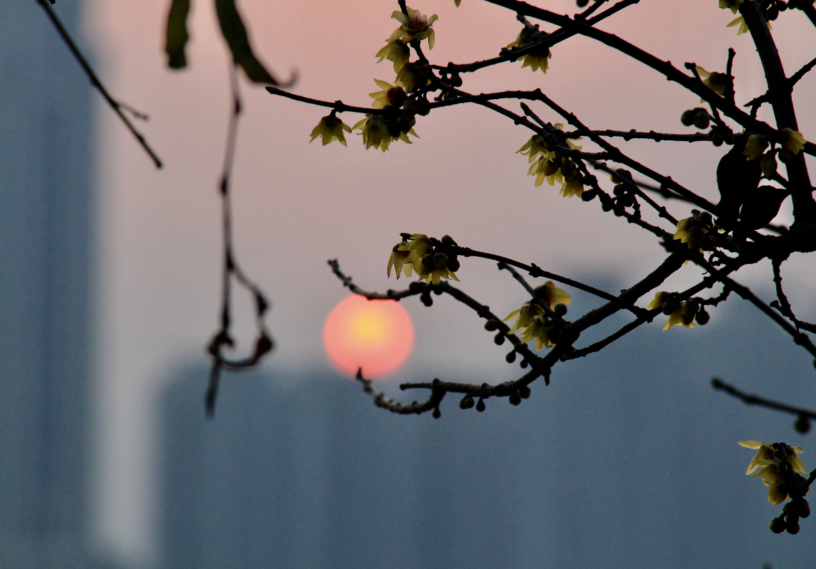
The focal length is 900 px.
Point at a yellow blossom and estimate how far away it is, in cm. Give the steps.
Position in the image: (420, 260)
Edges: (392, 249), (458, 278)
Size in pixels = sqrt((458 - 392)^2 + (278 - 249)^2) = 72 px
True size ≈ 4.0 cm
Distance = focal length * true size / size in pixels = 900 * 4.0 / 72 = 50.0 cm
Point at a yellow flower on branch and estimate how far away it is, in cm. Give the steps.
Position in the image: (773, 468)
Edges: (755, 440), (787, 498)
Size in pixels = sqrt((787 - 755)^2 + (498 - 440)^2) = 66 px
True size ≈ 3.6 cm
Distance = focal length * true size / size in pixels = 900 * 3.6 / 66 = 49.1 cm
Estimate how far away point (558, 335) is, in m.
0.485
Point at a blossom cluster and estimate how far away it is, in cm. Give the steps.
Position in the image: (781, 481)
Edges: (767, 442), (798, 531)
Size in pixels = sqrt((798 - 767)^2 + (531 - 442)^2) = 94 px
True size ≈ 5.1 cm
Distance = focal length * true size / size in pixels = 900 * 5.1 / 94 = 48.8 cm
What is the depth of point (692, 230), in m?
0.465
